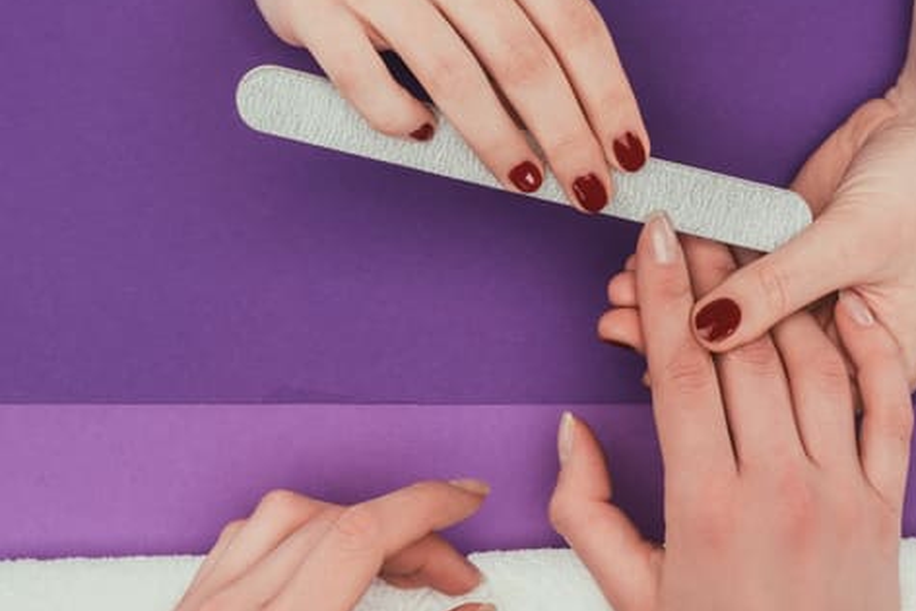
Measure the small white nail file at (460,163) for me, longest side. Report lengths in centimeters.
16.7 cm.
